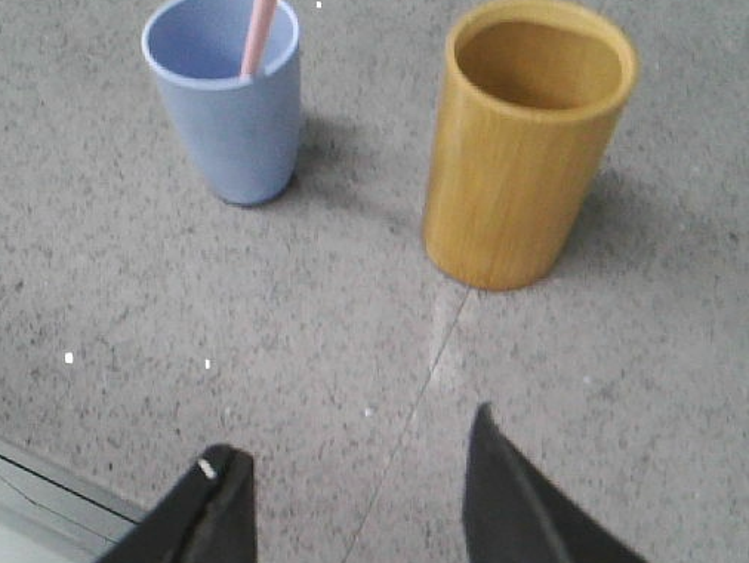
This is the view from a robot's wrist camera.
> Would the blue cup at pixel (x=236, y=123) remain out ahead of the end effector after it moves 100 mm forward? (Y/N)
Y
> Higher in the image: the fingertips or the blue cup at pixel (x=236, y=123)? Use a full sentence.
In the image, the blue cup at pixel (x=236, y=123) appears higher than the fingertips.
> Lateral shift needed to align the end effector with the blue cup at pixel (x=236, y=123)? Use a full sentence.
Taken left-right from the claw, the blue cup at pixel (x=236, y=123) is located 5.8 cm to the left.
